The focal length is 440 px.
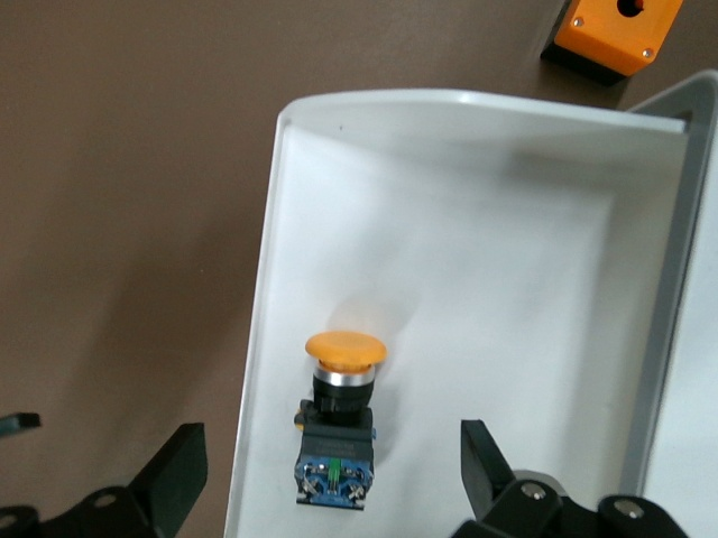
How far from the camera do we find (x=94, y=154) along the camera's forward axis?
1.410 feet

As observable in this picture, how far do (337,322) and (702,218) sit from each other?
0.16 metres

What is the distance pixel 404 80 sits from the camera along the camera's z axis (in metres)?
0.42

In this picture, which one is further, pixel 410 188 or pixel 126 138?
pixel 126 138

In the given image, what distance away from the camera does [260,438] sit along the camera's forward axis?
22.8 cm

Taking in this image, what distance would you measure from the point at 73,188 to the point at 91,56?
0.430ft

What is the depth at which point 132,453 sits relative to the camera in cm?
45.4

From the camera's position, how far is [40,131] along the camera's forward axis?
0.43 metres

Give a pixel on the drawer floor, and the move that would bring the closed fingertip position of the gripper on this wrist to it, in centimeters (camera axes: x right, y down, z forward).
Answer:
(505,291), offset (8.4, -4.9, 5.6)

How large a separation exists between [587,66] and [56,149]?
20.43 inches

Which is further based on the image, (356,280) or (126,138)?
(126,138)

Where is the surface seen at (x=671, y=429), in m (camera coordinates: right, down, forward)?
(0.110, 0.057, 0.153)

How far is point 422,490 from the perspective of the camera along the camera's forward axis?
23.1cm

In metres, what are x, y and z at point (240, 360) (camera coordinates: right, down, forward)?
(-0.124, 0.092, 0.444)

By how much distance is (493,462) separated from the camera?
0.12 meters

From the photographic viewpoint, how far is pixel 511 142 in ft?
0.66

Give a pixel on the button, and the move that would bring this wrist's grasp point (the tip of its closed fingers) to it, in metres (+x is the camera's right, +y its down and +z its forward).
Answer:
(339, 416), offset (0.001, 0.006, 0.032)

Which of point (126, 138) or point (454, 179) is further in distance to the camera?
point (126, 138)

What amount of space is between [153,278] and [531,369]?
0.37 meters
